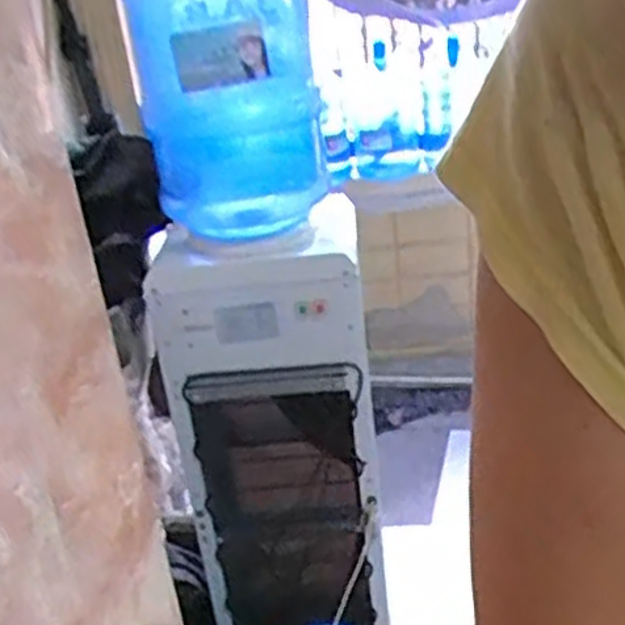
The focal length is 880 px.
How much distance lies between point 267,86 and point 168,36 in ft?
0.492

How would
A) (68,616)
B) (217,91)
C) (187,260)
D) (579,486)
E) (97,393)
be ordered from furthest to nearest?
(187,260) > (217,91) > (97,393) > (68,616) > (579,486)

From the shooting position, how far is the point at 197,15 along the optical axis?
1.314 meters

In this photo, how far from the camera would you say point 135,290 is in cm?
126.3

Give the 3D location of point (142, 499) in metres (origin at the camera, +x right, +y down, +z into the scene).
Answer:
(-0.179, 0.197, 0.922)

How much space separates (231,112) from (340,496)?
24.69 inches

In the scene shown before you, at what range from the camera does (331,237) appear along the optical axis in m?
1.374

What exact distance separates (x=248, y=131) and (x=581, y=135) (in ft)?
3.529

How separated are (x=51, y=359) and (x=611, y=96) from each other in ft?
2.073

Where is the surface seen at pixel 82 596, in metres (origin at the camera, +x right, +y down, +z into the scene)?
(-0.204, 0.251, 0.769)

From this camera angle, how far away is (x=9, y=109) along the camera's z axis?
707 millimetres

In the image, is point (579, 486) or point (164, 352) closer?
point (579, 486)

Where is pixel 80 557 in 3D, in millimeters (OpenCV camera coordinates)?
(-205, 217, 774)

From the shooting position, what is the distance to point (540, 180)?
20.5cm

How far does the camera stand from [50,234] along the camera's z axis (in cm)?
74.3

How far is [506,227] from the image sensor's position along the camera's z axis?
0.214 m

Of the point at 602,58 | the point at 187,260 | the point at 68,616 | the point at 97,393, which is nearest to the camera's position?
the point at 602,58

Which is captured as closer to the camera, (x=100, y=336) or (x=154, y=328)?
(x=100, y=336)

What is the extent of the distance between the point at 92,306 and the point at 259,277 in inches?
19.07

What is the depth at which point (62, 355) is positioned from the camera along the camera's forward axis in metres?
0.775

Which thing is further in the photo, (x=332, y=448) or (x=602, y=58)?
(x=332, y=448)

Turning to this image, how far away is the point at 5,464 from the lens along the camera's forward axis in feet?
2.127

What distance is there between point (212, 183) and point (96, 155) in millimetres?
299
